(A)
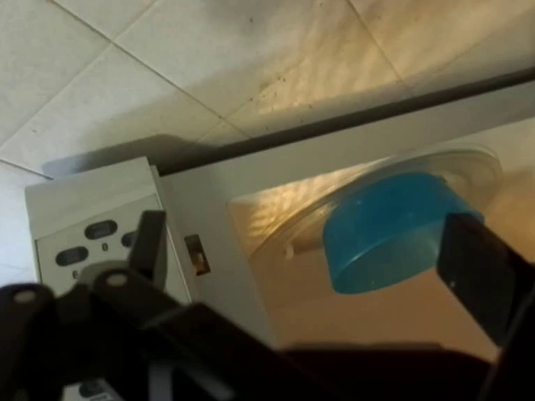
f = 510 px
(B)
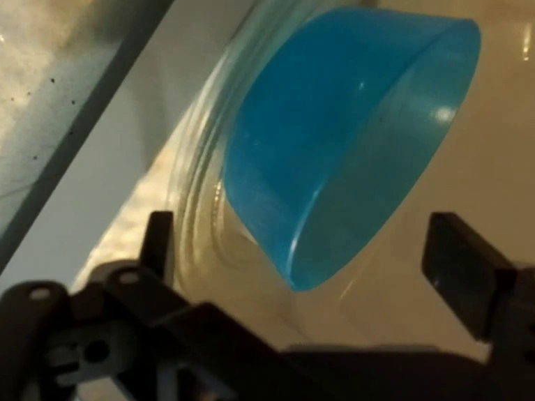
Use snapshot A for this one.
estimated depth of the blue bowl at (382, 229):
34 centimeters.
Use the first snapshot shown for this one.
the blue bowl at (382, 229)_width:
10 centimeters.
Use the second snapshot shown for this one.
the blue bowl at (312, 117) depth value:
16 centimeters.
